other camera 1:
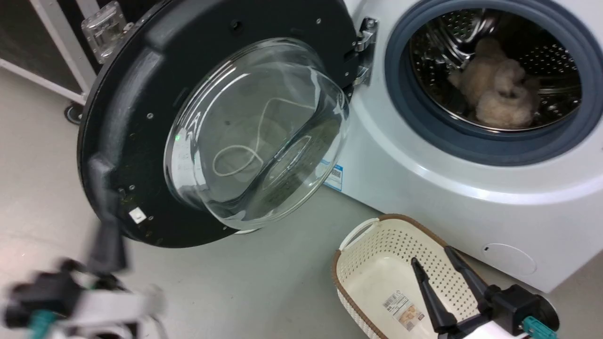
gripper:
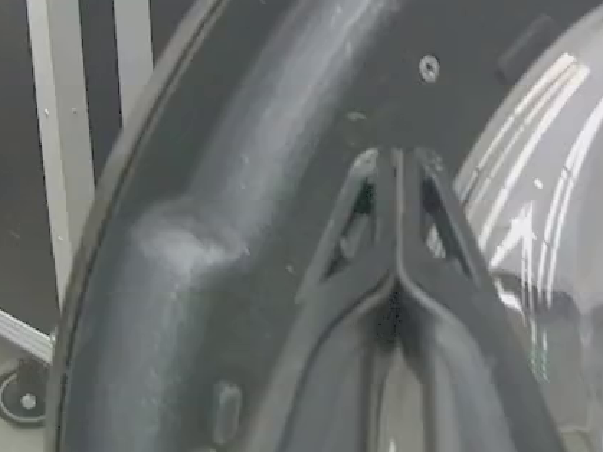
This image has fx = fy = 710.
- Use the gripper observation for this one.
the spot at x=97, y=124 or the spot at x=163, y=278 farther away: the spot at x=97, y=124
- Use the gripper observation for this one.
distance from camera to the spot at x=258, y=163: 175 millimeters
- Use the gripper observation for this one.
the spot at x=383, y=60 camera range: 181 millimeters
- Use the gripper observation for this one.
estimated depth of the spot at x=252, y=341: 175 millimeters
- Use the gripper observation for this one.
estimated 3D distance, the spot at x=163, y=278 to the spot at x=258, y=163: 34 millimeters
